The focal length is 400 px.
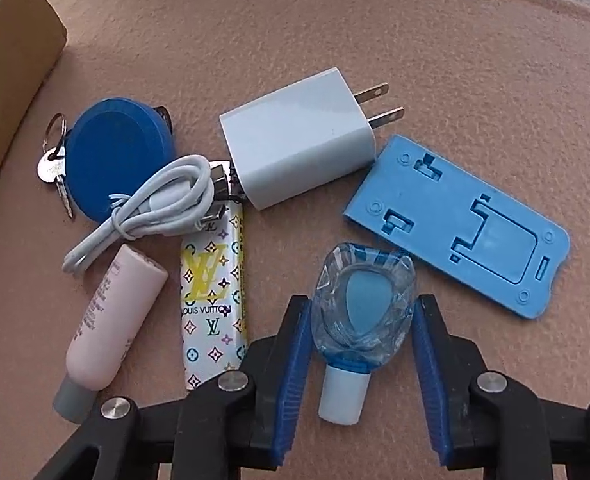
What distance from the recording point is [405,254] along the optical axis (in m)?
0.128

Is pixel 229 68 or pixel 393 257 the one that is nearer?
pixel 393 257

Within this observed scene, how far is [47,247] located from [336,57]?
15.9 cm

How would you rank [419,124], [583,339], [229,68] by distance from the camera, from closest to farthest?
[583,339] → [419,124] → [229,68]

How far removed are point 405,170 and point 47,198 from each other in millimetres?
165

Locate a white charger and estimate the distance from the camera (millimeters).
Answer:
[302, 145], 125 millimeters

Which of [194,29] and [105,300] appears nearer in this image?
[105,300]

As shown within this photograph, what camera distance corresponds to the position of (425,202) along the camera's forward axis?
0.419ft

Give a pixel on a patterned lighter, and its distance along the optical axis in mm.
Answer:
[214,298], 128 mm

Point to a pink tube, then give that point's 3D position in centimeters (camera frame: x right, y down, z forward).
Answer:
(113, 324), at (-6.3, 3.0, 12.4)

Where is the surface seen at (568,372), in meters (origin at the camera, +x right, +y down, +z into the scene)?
(0.092, 0.049, 0.108)

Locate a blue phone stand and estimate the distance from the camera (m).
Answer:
(462, 247), 0.123 m

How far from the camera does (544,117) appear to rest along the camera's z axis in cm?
13.6

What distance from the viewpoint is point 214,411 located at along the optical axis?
0.073 m

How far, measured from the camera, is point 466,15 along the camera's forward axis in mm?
158

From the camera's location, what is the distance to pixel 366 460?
0.373 feet

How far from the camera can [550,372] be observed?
0.360ft

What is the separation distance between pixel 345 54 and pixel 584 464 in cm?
17.1

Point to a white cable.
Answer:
[148,209]

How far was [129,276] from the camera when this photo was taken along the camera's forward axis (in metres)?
0.126

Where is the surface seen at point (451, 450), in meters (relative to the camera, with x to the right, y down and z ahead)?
(0.028, 0.041, 0.063)

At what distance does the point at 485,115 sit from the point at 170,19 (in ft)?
0.568
